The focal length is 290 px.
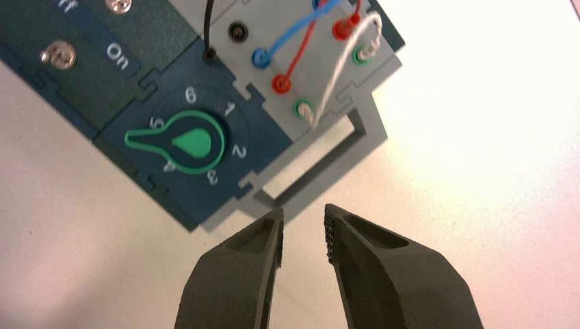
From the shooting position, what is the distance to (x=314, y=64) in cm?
20.9

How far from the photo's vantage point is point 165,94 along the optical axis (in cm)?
20.5

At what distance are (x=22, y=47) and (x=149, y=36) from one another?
8.2cm

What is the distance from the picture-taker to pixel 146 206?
313 mm

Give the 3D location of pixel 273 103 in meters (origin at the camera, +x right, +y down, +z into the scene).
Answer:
(-0.009, -0.046, 0.213)

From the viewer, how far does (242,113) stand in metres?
0.213

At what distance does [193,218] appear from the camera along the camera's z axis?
0.228 meters

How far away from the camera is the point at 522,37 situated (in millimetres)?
302

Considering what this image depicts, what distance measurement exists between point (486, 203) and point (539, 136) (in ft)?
0.309

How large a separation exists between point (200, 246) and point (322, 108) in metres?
0.216

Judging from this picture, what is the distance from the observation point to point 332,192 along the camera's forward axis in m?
0.328

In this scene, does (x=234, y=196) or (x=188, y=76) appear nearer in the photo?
(x=188, y=76)

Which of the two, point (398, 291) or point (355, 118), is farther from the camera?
point (355, 118)

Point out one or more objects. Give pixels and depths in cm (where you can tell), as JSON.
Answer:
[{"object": "green knob", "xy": [186, 140], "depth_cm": 19.3}, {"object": "white wire", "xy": [334, 77]}, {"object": "grey handle", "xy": [329, 165], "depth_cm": 22.8}, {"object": "green-ringed socket", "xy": [303, 110], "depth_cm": 21.4}]

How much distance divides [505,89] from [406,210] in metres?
0.169

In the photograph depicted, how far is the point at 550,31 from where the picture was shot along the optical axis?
0.993ft

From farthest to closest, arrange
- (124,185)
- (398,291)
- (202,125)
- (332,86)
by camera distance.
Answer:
(124,185) > (332,86) > (202,125) > (398,291)

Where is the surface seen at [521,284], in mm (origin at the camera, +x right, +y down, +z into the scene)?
(313, 157, 382)
